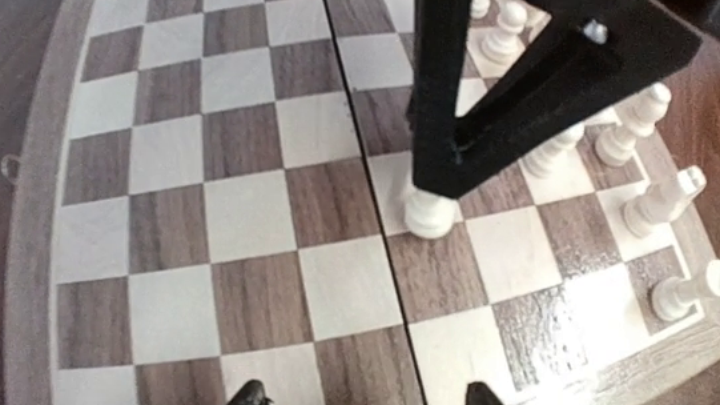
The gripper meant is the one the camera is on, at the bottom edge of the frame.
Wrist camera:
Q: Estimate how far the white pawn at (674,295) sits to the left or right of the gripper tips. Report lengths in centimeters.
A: Just about 11.2 cm right.
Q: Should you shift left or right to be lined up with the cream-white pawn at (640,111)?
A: It's right for the cream-white pawn at (640,111).
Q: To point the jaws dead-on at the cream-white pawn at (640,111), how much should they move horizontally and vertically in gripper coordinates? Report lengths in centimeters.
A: It's 10.3 cm right and 4.7 cm up.
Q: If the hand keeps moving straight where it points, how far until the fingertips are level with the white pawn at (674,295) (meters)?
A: Approximately 0.040 m.
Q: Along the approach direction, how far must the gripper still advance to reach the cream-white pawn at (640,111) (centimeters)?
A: Estimated 8.0 cm.
